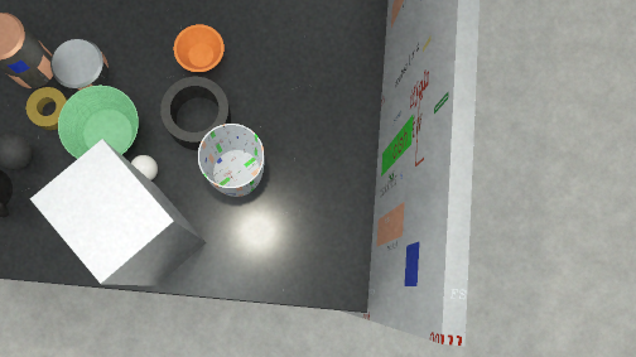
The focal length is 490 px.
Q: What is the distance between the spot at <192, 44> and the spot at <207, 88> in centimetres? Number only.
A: 11
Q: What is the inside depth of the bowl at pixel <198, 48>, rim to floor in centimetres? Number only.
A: 2
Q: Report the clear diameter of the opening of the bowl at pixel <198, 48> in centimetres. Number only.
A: 7
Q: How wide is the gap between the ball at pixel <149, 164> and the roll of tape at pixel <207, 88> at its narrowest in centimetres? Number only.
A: 5
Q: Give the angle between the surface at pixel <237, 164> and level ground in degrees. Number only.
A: 0
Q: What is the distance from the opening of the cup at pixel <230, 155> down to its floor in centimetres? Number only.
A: 10
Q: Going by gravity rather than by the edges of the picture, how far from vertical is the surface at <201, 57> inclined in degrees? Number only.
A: 90
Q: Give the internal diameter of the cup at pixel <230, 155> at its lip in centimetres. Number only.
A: 9
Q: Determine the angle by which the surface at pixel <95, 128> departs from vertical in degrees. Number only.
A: 90
